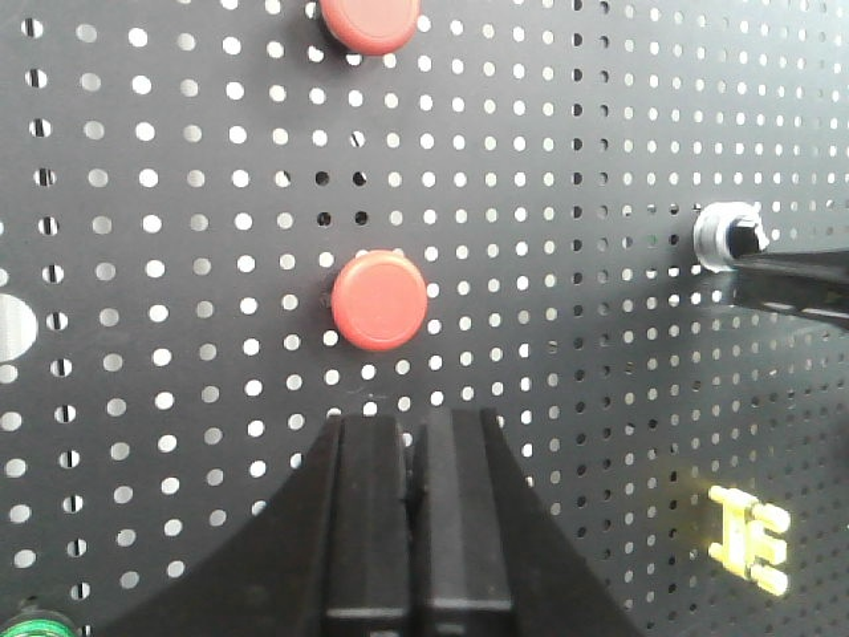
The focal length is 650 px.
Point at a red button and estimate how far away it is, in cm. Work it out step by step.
Position in the image: (378, 299)
Opposite edges: (379, 251), (379, 349)
Span in the image = 349 - 251 = 98 px
Physical span: about 3.9 cm
Depth = focal length * physical span / span in the image = 650 * 3.9 / 98 = 25.9 cm
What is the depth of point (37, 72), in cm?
21.7
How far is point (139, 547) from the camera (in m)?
0.239
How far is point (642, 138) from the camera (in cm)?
32.8
